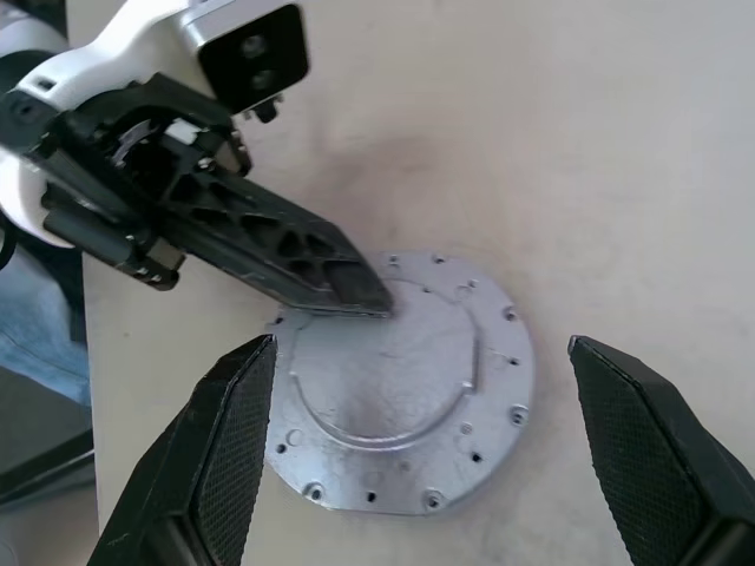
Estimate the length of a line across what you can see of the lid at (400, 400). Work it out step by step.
Real size: about 8.1 cm
Endpoints: (396, 513), (406, 251)
Size in the image = sqrt((406 - 396)^2 + (513 - 251)^2) = 262 px
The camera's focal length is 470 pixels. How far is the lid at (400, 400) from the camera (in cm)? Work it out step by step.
Depth = focal length * real size / size in the image = 470 * 8.1 / 262 = 14.5 cm
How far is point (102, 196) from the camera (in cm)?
12.1
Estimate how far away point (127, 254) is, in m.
0.12
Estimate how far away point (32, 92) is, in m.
0.12
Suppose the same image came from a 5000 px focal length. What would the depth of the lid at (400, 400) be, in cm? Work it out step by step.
Depth = focal length * real size / size in the image = 5000 * 8.1 / 262 = 154.6 cm
